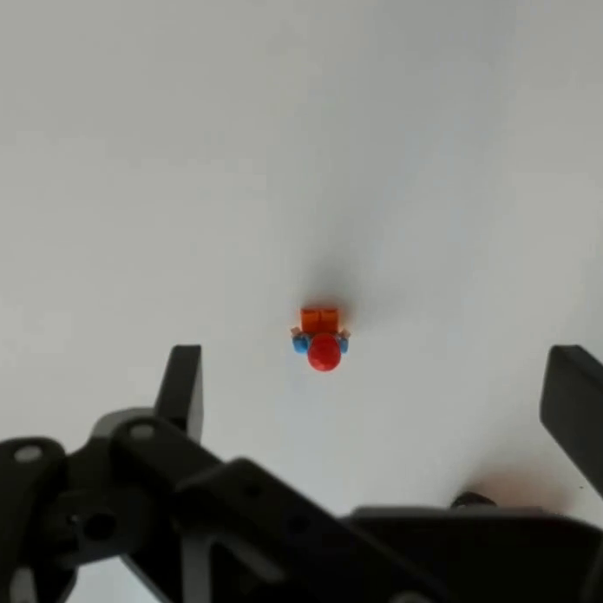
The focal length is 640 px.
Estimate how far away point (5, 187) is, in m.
0.258
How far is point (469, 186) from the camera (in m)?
0.248
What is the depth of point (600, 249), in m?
0.253
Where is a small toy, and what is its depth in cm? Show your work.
Pixel: (319, 339)
Edges: (292, 340), (348, 340)
Apparent size = 348 - 292 = 56 px
Real size: about 2.1 cm
Depth = focal length * real size / apparent size = 640 * 2.1 / 56 = 24.0 cm
